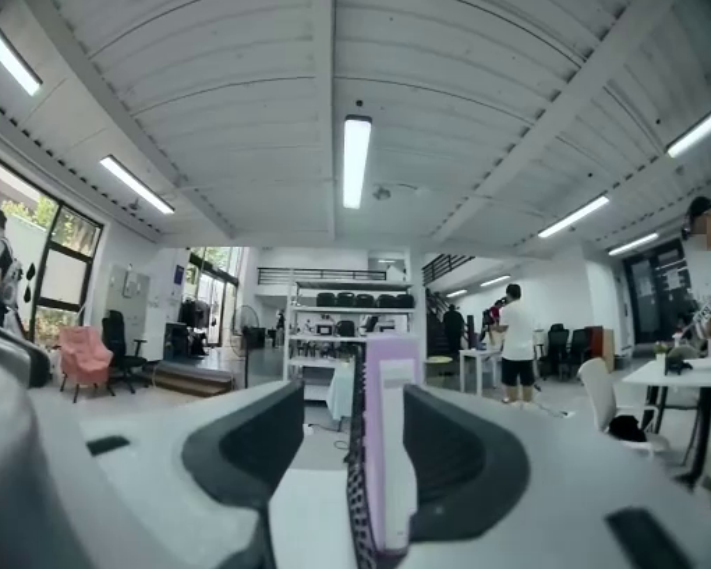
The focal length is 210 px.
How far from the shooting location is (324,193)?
265.4 centimetres

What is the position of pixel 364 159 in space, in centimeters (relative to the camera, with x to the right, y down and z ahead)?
(8.0, -106.3, 163.8)

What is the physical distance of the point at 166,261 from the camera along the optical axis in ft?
11.980

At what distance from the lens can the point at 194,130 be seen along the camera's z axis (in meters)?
1.468

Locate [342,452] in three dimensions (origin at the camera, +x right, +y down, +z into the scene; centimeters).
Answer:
(-11.3, 151.9, 160.5)

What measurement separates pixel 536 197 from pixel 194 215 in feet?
17.398

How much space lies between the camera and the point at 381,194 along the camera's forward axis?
209.4 cm

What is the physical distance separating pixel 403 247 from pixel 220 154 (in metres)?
3.095

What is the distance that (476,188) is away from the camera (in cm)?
239.8

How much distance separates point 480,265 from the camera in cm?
454.1

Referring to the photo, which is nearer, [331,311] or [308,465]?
[308,465]

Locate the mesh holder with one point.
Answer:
(356, 486)

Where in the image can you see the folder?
[391,431]

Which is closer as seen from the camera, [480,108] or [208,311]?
[480,108]

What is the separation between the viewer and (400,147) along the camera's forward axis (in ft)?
6.163

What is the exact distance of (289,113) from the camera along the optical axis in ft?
4.873

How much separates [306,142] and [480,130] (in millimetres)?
1692

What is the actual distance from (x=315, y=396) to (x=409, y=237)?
3.065 metres
